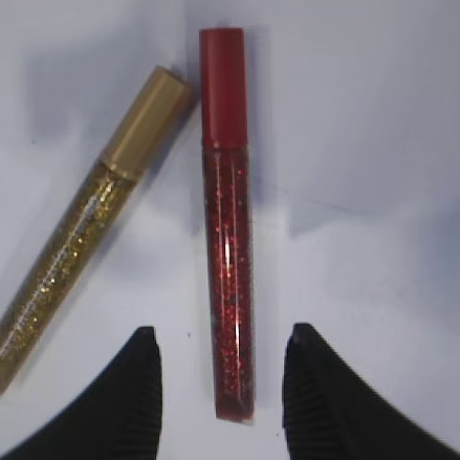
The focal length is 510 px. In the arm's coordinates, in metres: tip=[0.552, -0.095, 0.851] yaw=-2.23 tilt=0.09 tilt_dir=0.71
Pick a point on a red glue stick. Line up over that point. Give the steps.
Red glue stick: at (228, 242)
Where the gripper would land: (229, 257)
Gap right in the image ≈ -0.001 m
Gap up in the image ≈ 0.004 m
Image right, in the arm's axes = (cos(yaw), sin(yaw)) = (cos(-2.23), sin(-2.23)) = (-0.612, -0.790)
Image up, in the arm's axes = (-sin(yaw), cos(yaw)) = (0.790, -0.612)
Move = gap right * image right + gap up * image up = -0.001 * (-0.612, -0.790) + 0.004 * (0.790, -0.612) = (0.004, -0.002) m
Goal = tip + move = (0.552, -0.095) + (0.004, -0.002) = (0.556, -0.097) m
Distance to move = sqrt(0.004^2 + (-0.002)^2) = 0.004 m
Lined up before the move (within 0.02 m)? 0.004 < 0.02, so yes
